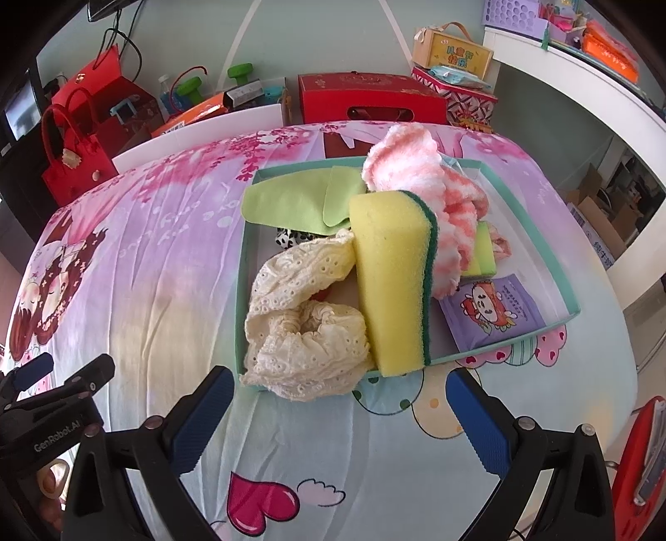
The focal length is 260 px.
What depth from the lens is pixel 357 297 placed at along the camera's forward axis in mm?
161

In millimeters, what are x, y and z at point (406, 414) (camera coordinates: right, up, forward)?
(47, -82, 157)

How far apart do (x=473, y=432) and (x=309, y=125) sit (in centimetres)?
47.9

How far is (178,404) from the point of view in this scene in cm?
7.2

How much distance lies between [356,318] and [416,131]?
133 millimetres

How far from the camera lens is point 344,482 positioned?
0.134 meters

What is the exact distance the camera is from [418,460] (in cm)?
14.0

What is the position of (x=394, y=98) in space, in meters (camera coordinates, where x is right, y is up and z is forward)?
(0.121, 0.419, 0.423)

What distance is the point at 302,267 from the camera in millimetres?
140

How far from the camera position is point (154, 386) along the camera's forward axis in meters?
0.160

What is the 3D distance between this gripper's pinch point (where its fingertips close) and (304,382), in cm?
2.2

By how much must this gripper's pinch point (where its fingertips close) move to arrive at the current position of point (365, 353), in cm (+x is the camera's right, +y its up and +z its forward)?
(1.4, 0.5, 0.6)

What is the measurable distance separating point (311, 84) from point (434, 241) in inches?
21.90

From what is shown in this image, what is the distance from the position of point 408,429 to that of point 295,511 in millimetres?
96

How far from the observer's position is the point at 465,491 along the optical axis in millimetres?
122

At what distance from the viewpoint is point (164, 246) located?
23.6cm

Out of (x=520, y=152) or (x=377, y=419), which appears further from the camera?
(x=520, y=152)

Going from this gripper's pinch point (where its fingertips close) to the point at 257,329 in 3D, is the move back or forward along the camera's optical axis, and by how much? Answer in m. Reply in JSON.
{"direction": "forward", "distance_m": 0.026}

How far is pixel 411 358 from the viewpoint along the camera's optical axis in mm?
130

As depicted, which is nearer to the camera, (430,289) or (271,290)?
(430,289)

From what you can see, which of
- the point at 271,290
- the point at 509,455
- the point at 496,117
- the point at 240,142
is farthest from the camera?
the point at 496,117

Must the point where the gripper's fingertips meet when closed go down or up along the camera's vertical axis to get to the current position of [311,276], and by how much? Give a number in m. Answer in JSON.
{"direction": "up", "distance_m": 0.045}

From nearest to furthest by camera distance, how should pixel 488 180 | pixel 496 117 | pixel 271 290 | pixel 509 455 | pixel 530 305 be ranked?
pixel 509 455, pixel 271 290, pixel 530 305, pixel 488 180, pixel 496 117

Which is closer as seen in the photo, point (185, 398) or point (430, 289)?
point (185, 398)

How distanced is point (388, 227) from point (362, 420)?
0.406ft

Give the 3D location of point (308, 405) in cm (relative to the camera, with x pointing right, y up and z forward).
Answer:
(-2.0, -7.5, 16.2)

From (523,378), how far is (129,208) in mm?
525
